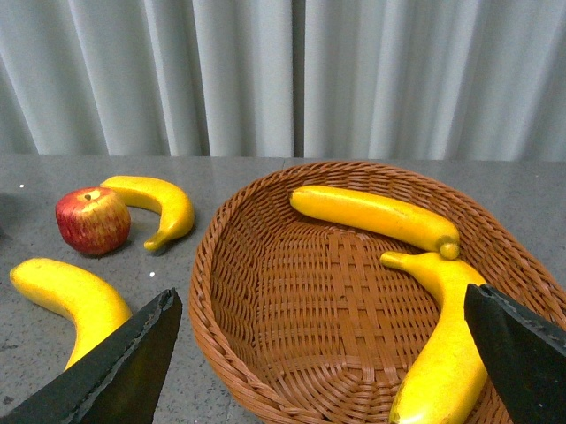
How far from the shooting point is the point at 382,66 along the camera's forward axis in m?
0.578

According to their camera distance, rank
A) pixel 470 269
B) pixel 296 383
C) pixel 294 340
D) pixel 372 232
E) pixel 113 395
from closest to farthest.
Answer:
pixel 113 395, pixel 296 383, pixel 294 340, pixel 470 269, pixel 372 232

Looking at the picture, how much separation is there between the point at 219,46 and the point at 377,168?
0.345 m

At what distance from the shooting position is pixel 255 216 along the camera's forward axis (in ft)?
1.219

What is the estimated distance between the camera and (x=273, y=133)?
648 millimetres

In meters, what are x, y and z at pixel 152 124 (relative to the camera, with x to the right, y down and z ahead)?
(-0.251, -0.177, 0.673)

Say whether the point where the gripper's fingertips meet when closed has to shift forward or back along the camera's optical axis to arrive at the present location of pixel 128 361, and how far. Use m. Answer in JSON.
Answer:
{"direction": "back", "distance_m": 0.024}

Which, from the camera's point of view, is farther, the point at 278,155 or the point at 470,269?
the point at 278,155

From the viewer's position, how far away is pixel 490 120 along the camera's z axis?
62.2 cm

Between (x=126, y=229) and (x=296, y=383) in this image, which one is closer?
(x=296, y=383)

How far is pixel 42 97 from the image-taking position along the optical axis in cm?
62.7

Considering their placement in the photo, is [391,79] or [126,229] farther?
[391,79]

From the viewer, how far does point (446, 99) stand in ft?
1.954

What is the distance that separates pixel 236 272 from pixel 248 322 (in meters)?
0.048

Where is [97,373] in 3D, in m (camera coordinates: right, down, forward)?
(-0.037, 0.032, 0.070)

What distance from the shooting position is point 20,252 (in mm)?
397

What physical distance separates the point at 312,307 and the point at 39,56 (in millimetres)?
637

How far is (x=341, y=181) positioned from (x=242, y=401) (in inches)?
11.72

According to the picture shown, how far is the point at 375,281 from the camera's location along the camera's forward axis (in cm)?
33.0

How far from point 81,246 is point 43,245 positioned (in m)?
0.075

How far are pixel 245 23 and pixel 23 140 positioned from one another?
0.499 metres

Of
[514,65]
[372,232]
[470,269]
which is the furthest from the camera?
[514,65]

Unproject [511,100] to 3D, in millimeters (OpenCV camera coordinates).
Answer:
(390, -199, 596)

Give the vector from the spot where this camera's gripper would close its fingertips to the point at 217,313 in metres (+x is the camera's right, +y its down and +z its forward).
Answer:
(-0.054, 0.045, 0.145)

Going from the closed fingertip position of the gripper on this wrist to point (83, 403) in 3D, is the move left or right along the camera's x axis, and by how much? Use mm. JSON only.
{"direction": "left", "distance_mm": 45}

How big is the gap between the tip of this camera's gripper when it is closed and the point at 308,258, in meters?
0.261

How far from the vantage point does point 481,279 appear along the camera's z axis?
11.38 inches
